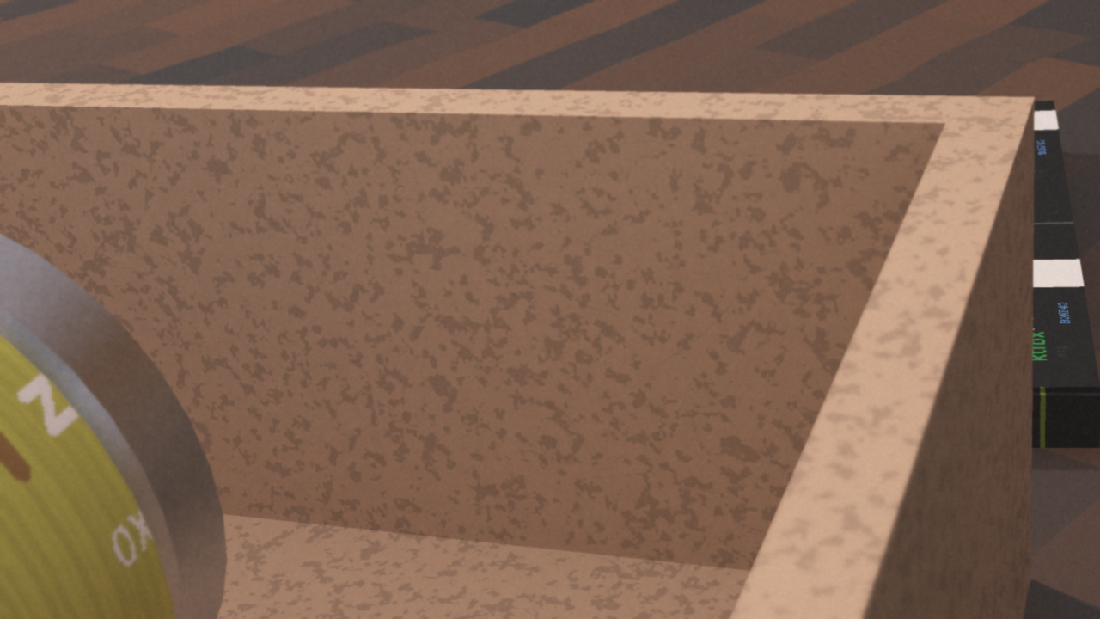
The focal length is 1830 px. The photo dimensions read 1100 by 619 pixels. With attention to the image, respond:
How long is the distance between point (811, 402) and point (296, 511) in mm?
91

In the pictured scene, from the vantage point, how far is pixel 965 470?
193 mm

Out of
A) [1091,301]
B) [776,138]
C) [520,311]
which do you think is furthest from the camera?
[1091,301]

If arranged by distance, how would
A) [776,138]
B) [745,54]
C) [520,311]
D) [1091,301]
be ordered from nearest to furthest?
[776,138] → [520,311] → [1091,301] → [745,54]

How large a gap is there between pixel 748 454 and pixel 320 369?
69mm

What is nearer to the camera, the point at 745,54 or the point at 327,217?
the point at 327,217

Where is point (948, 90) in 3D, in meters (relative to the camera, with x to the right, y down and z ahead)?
(0.100, -0.055, 0.460)

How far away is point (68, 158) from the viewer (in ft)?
0.928

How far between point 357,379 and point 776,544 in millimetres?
141

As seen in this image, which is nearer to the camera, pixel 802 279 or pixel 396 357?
pixel 802 279

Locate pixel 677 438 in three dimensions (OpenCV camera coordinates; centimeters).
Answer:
(1.9, 1.9, 26.8)

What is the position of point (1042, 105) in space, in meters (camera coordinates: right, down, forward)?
(0.111, -0.046, 0.413)

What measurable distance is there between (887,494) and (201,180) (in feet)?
0.491

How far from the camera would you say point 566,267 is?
261 mm

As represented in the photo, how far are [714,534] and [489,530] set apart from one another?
37 mm

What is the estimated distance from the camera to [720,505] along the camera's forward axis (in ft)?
0.887

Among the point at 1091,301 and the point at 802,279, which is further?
the point at 1091,301

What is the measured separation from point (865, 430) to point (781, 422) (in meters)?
0.095

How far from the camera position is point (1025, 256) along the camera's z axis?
238 millimetres

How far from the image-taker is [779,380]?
0.257 metres

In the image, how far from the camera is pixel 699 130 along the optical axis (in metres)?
0.244

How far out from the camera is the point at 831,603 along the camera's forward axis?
14.2cm

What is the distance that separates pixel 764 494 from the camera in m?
0.267
